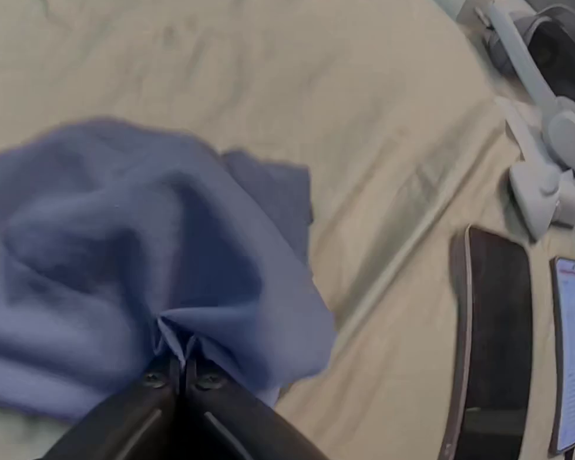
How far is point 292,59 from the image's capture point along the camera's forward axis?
0.245 meters

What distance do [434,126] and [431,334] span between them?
0.532ft

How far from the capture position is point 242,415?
7.0 centimetres

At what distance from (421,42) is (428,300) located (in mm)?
282

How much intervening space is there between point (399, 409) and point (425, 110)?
0.221 metres

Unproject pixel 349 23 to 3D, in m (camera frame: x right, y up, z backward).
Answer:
(0.074, 0.198, -0.294)

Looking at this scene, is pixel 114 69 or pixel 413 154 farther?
pixel 413 154

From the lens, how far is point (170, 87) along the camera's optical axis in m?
0.201

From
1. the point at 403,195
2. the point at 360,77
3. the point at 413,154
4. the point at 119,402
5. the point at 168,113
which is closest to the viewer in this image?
the point at 119,402

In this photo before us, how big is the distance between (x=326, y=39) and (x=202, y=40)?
11.1cm

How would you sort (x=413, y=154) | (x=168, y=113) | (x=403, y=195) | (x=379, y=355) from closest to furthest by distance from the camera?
1. (x=379, y=355)
2. (x=168, y=113)
3. (x=403, y=195)
4. (x=413, y=154)

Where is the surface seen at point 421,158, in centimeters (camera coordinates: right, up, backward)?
(9.9, 4.9, -23.3)

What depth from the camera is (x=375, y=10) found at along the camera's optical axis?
0.325m

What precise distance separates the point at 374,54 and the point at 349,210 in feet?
0.572

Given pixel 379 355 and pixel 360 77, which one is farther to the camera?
pixel 360 77

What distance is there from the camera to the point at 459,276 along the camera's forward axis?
7.96 inches

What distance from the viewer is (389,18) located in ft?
1.068

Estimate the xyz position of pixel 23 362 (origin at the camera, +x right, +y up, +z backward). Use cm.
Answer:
(-10.2, -5.7, -9.8)

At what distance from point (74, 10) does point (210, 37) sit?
0.440ft

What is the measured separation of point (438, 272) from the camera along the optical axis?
197mm

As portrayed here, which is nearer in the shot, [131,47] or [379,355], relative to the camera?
[379,355]

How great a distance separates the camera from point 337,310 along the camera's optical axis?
167 millimetres

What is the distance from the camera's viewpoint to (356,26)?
0.296 meters
